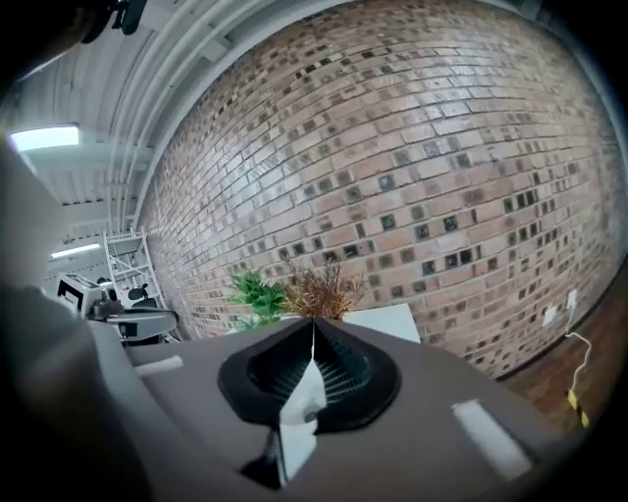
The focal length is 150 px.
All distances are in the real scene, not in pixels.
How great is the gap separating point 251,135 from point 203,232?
621mm

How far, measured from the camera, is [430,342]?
44.1 centimetres

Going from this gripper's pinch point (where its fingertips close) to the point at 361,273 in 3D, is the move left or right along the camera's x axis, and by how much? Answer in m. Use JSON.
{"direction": "right", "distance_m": 0.165}

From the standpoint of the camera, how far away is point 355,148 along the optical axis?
42.4 cm

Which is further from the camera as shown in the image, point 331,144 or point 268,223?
point 268,223

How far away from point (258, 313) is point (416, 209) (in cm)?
58.6

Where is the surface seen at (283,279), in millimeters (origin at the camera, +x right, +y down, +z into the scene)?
(-141, 142, 624)

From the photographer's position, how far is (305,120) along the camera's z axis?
17.95 inches

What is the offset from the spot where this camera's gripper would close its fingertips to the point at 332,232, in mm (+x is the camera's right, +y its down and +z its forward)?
(63, -102, 403)

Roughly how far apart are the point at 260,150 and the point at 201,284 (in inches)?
38.59

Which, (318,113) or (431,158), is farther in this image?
(318,113)

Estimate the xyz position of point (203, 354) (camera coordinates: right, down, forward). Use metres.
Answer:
(-0.046, 0.044, 0.044)

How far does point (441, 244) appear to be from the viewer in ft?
1.271

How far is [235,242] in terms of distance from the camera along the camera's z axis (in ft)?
2.248

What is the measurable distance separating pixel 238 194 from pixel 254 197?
4.09 inches

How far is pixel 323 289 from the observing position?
12.37 inches

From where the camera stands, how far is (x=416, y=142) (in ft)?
1.159

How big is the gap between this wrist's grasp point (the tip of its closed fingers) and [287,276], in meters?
0.521

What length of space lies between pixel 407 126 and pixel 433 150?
0.360ft

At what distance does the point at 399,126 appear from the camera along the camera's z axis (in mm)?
358

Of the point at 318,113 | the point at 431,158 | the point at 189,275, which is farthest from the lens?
the point at 189,275

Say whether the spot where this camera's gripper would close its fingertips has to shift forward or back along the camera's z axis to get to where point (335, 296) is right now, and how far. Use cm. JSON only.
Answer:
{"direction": "forward", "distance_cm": 21.2}

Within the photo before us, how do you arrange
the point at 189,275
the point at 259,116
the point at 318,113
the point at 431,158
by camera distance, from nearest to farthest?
the point at 431,158 → the point at 318,113 → the point at 259,116 → the point at 189,275

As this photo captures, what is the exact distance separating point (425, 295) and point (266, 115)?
952 millimetres

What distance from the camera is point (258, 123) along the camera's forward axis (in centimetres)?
52.2

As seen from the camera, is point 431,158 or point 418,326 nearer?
point 431,158

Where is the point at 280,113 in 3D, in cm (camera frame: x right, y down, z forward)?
(-14.7, -55.3, 48.1)
